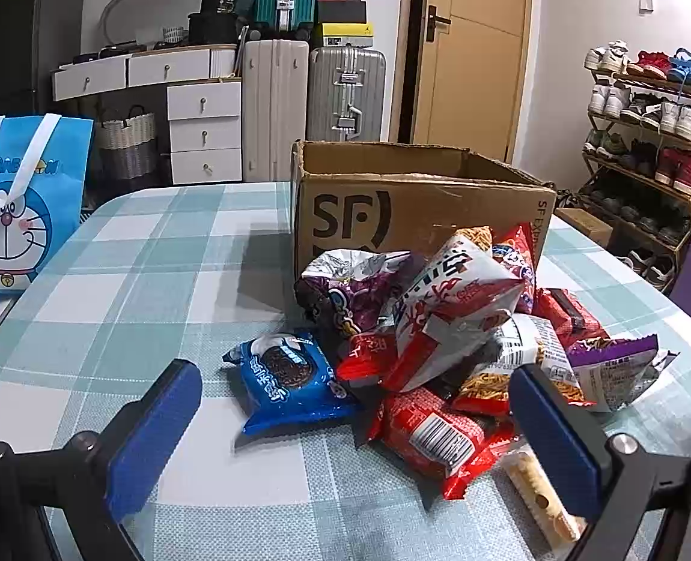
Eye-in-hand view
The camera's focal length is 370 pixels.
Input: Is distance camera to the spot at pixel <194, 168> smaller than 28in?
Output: no
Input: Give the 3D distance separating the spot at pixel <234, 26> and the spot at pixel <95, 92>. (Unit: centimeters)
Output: Around 71.8cm, point to point.
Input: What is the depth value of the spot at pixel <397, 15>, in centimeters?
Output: Depth: 175.7cm.
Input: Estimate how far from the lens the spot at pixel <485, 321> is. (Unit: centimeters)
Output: About 17.0cm from the camera.
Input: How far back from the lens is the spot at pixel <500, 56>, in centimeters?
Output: Close to 192.3cm.
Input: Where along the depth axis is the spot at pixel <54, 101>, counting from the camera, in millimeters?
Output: The camera is 1221mm from the spot at pixel <54, 101>.
